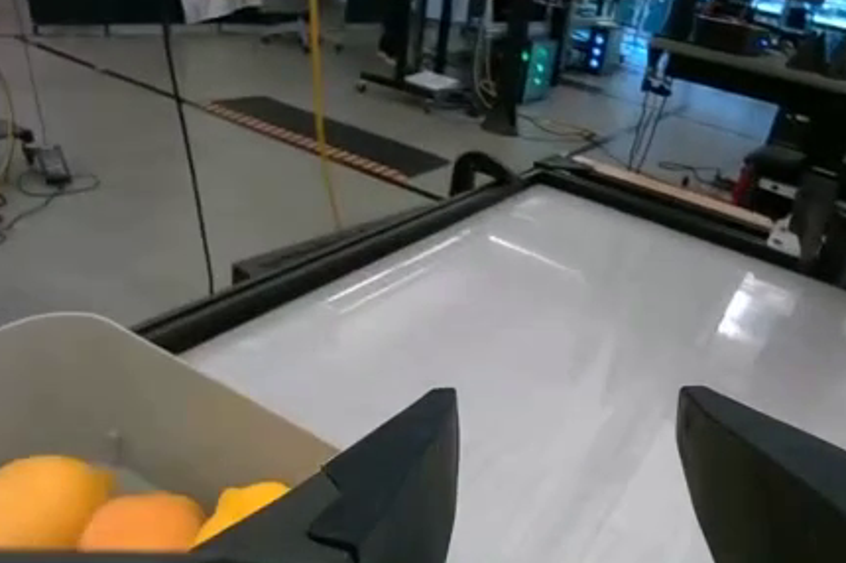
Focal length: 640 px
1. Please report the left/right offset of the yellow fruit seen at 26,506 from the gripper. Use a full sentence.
Centering the tool tip on the yellow fruit seen at 26,506 calls for a sideways translation of 187mm left.
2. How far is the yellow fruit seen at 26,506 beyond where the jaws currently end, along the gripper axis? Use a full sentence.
Depth-wise, along the approach, the yellow fruit seen at 26,506 lies in front of the fingers by 97mm.
